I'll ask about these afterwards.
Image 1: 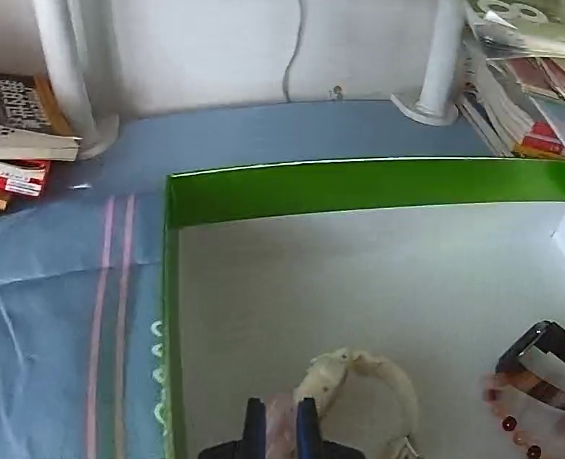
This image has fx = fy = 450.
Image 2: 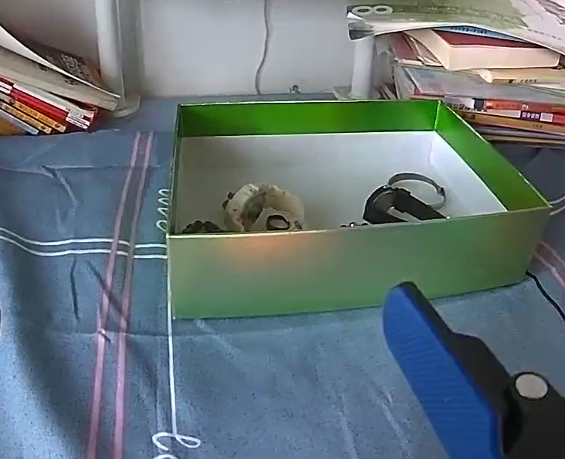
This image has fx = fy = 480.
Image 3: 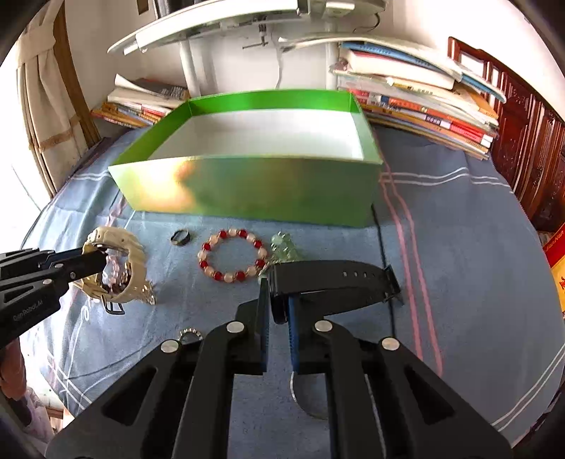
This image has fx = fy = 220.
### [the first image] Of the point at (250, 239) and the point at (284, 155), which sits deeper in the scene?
the point at (284, 155)

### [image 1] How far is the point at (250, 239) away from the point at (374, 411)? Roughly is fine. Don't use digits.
eleven centimetres

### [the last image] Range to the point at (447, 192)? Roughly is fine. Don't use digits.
twenty-one centimetres

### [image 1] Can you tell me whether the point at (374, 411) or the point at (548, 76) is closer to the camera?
the point at (374, 411)

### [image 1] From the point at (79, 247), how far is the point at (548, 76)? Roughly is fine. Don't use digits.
thirty-five centimetres

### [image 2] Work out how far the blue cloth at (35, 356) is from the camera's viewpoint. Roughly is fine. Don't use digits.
twenty-seven centimetres

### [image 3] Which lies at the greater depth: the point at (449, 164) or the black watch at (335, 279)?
the point at (449, 164)

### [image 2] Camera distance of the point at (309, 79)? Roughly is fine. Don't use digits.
sixty-nine centimetres

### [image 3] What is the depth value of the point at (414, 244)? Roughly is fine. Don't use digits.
seventeen centimetres

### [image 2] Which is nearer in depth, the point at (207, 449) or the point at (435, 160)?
the point at (207, 449)

